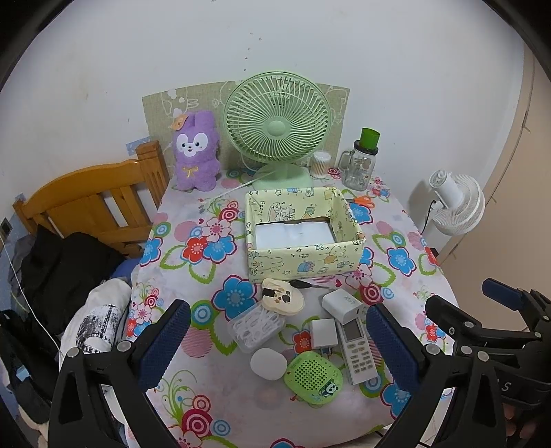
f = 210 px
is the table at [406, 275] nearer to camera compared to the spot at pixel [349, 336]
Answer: no
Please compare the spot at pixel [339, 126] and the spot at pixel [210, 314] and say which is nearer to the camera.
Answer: the spot at pixel [210, 314]
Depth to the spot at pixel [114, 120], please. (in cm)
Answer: 41.1 centimeters
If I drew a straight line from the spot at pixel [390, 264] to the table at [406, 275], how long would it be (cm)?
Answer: 4.7 centimeters
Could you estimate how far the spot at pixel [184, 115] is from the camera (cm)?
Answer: 45.7 centimeters
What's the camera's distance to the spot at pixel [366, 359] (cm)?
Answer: 27.6 centimeters
